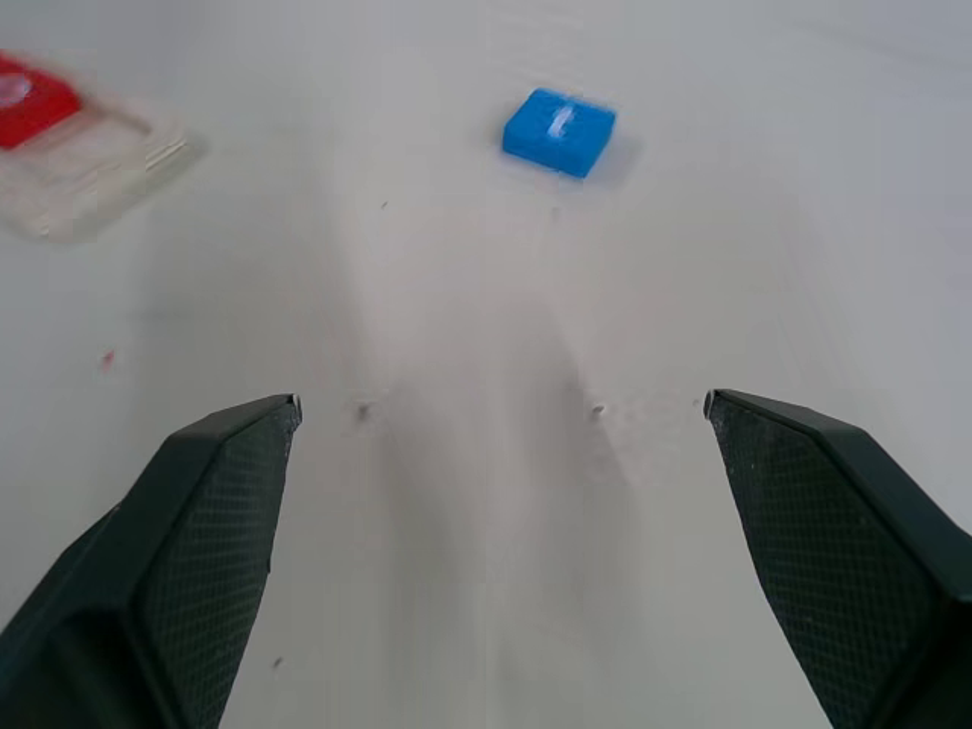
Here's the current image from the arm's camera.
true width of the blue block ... 34 millimeters
